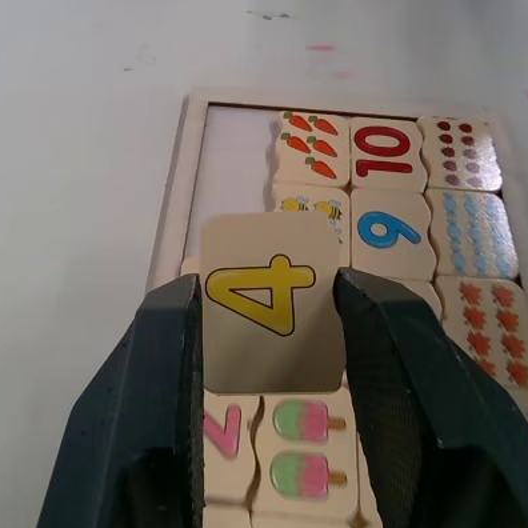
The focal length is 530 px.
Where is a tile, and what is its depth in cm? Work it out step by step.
Position in the image: (470, 230)
Edge pixels: (430, 234), (510, 234)
Apparent size = 510 - 430 = 80 px
Real size ≈ 2.9 cm
Depth = focal length * real size / apparent size = 530 * 2.9 / 80 = 19.2 cm
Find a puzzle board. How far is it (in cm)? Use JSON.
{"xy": [254, 152], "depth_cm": 20.3}
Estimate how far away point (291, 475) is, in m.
0.141
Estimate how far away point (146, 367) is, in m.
0.069
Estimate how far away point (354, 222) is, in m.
0.183
